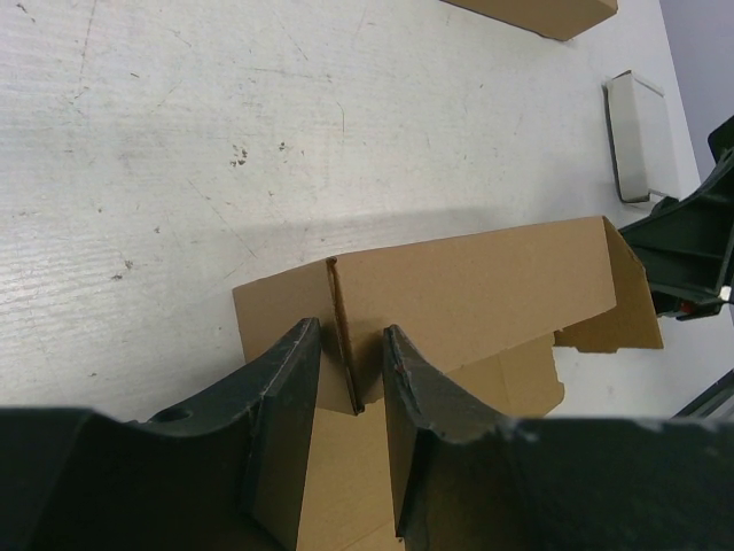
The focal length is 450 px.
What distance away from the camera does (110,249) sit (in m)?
0.189

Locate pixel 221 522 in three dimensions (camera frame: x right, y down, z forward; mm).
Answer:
(-20, 33, 62)

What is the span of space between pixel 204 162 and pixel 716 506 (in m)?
0.225

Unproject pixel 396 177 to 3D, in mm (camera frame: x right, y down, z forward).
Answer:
(20, -65, 286)

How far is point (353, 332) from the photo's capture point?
0.483ft

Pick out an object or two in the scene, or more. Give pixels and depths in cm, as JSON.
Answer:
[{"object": "pale grey case", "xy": [637, 138], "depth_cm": 44.1}]

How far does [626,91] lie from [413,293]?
424 millimetres

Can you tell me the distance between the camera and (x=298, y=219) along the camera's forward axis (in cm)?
24.2

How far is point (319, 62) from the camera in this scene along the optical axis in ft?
0.867

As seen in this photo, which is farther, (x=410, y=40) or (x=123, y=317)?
(x=410, y=40)

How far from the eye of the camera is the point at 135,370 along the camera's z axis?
0.188 m

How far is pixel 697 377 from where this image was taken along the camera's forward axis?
50.4cm

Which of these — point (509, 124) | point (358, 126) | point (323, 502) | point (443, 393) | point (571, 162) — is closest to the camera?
point (443, 393)

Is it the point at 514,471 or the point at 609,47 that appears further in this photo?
the point at 609,47

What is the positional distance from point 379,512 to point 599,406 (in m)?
0.235

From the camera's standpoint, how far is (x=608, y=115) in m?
0.465

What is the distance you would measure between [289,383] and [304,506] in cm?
15.8

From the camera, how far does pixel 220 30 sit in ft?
0.760
